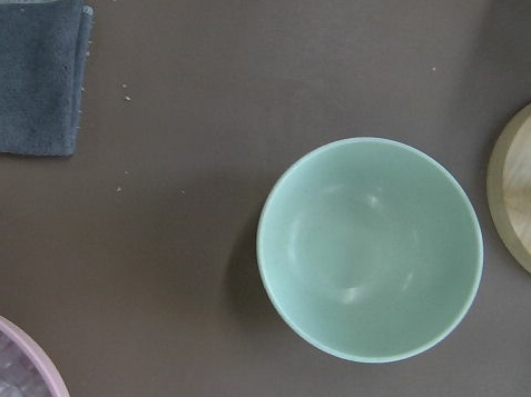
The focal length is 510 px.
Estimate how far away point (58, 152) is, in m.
0.365
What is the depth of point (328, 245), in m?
0.355
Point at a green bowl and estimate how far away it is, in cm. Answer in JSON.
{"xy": [369, 237], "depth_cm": 35.6}
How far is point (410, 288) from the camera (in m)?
0.337
